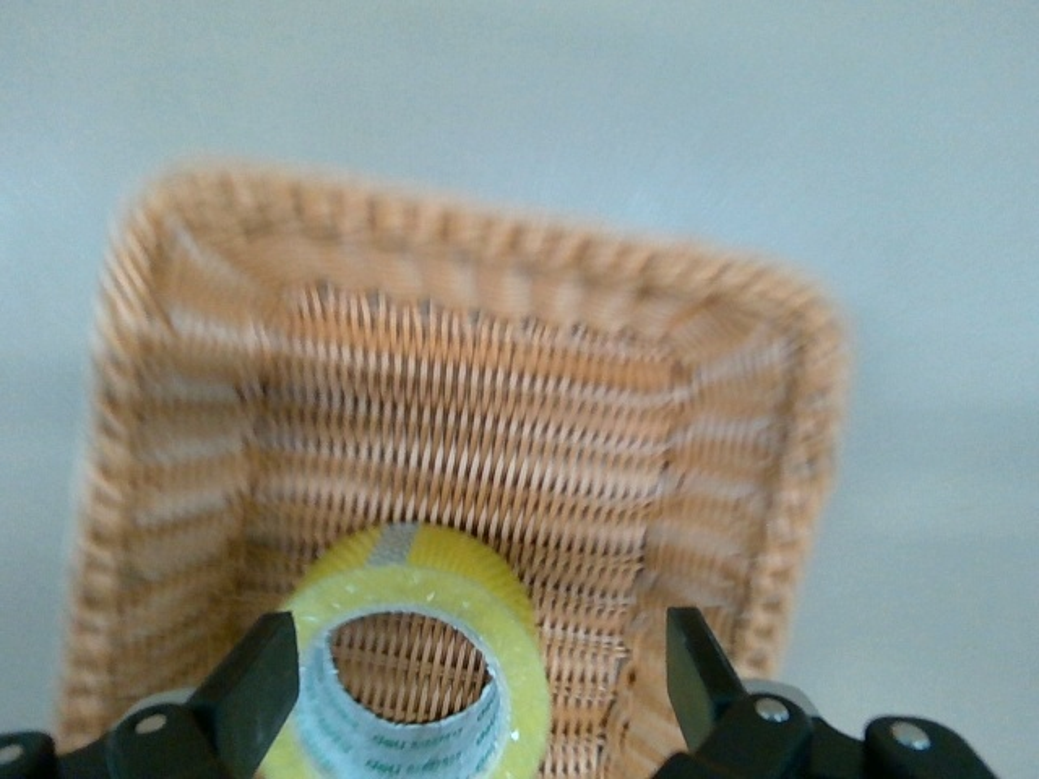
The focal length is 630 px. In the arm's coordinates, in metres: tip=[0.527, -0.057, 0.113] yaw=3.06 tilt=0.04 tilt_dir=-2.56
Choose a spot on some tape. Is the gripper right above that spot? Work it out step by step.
Tape: at (414, 675)
Spot straight below the gripper: (487, 511)
Error right in the picture ≈ -0.033 m
Error up in the picture ≈ -0.073 m
Picture right, in the arm's axes = (cos(yaw), sin(yaw)) = (cos(3.06), sin(3.06)) = (-0.997, 0.082)
Picture up, in the arm's axes = (-sin(yaw), cos(yaw)) = (-0.082, -0.997)
Move = error right * picture right + error up * picture up = -0.033 * (-0.997, 0.082) + (-0.073) * (-0.082, -0.997) = (0.039, 0.070) m
Goal = tip + move = (0.527, -0.057) + (0.039, 0.070) = (0.566, 0.013) m
Length of the move = sqrt(0.039^2 + 0.070^2) = 0.080 m
Lined up (within 0.02 m)? 0.080 >= 0.02, so no
